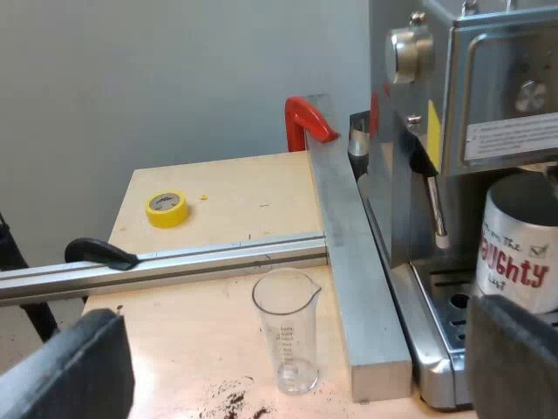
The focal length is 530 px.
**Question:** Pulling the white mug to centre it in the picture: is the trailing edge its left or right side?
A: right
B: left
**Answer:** A

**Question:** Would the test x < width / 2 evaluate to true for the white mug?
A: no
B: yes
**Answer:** A

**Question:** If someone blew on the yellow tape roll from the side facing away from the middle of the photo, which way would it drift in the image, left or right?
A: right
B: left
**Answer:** A

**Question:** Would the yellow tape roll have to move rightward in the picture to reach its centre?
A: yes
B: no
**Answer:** A

